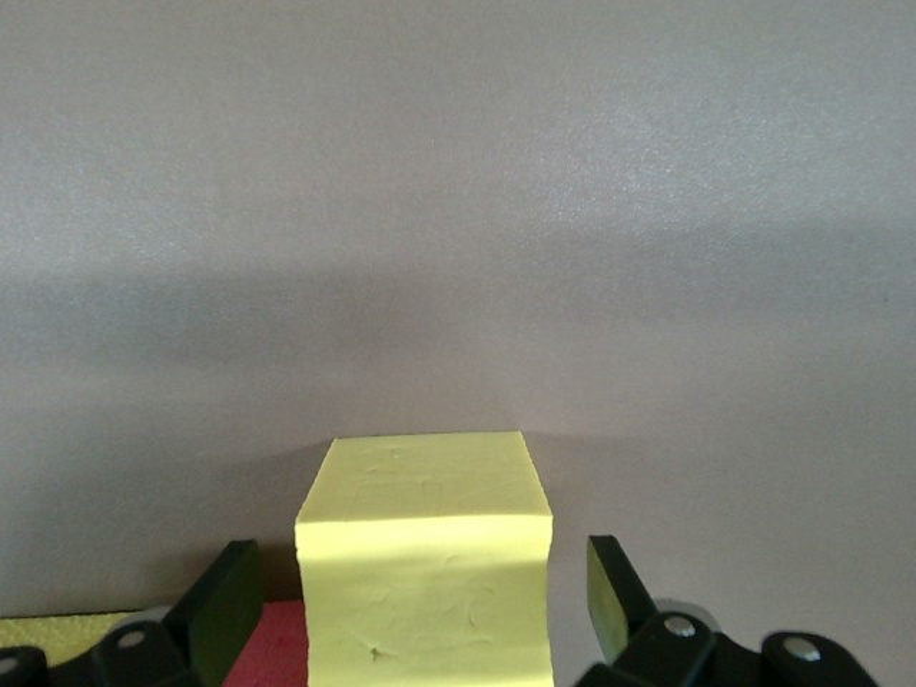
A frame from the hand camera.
What is the fingertip distance to the yellow block at [62, 636]?
A: 13.7 cm
B: 21.2 cm
Answer:
A: 13.7 cm
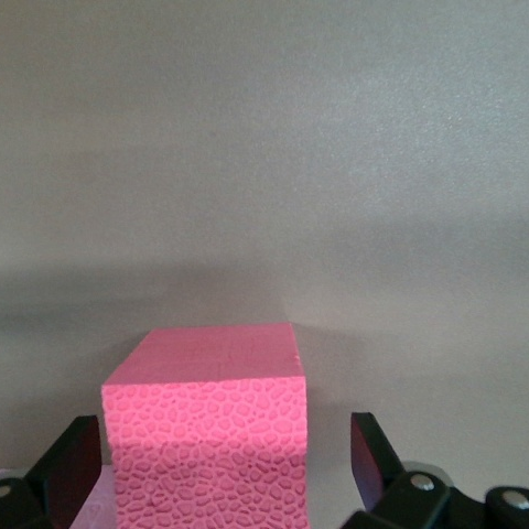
What is the fingertip distance to the red block at [205, 405]?
A: 4.9 cm
B: 9.9 cm
Answer:
A: 4.9 cm
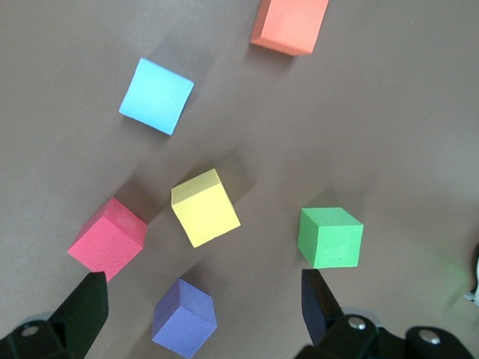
What is the fingertip distance to the red block at [109, 240]?
A: 38.3 cm
B: 15.4 cm
C: 24.3 cm
D: 9.7 cm
Answer:
C: 24.3 cm
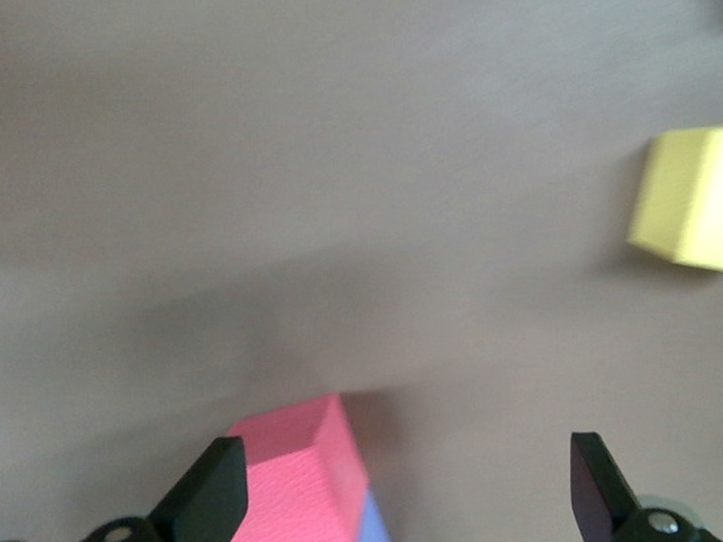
What is the fingertip distance to the red block at [307, 472]?
A: 11.1 cm
B: 6.2 cm
Answer:
A: 11.1 cm
